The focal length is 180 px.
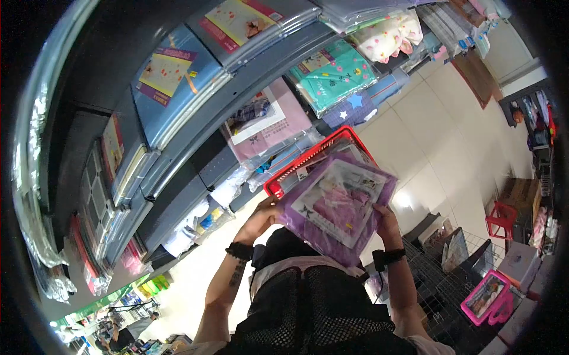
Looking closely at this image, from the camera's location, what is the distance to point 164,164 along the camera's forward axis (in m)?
0.366

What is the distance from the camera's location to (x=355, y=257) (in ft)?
1.449

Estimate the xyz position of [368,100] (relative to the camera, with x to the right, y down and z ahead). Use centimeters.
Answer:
(42.7, -41.2, 83.4)

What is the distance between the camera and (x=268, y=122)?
616 millimetres

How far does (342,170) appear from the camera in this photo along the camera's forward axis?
2.009 ft

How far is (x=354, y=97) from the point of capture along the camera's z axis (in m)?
0.795

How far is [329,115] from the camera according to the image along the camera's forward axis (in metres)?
0.871

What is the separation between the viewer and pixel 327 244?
1.479 ft

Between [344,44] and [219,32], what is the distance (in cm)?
51.1

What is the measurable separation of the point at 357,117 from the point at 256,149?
555 mm

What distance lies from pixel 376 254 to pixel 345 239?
4.92 inches

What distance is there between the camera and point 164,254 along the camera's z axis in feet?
3.864

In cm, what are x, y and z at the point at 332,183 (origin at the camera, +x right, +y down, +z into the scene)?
(14.3, 1.7, 57.7)

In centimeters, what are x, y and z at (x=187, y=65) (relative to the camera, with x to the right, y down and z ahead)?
(-21.5, -24.3, 29.1)

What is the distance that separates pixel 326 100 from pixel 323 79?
0.266 ft

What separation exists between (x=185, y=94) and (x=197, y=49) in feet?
0.381

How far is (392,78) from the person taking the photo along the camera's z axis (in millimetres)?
964
